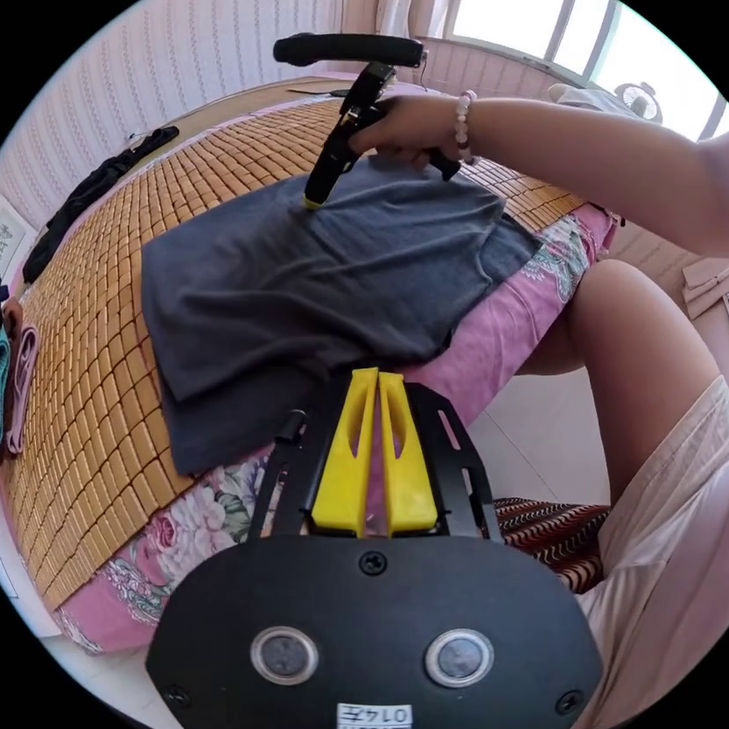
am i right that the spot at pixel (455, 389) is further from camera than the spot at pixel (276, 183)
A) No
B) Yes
A
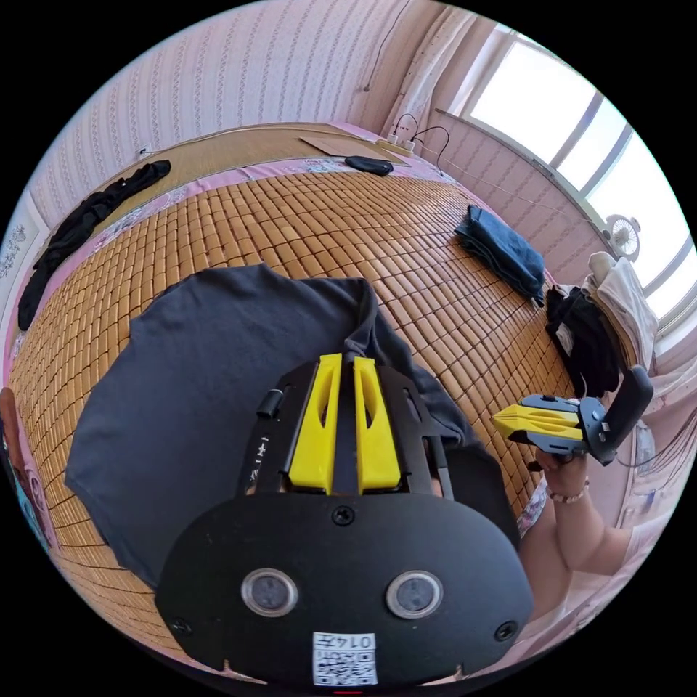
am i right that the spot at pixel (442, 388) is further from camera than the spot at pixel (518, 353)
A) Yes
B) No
B
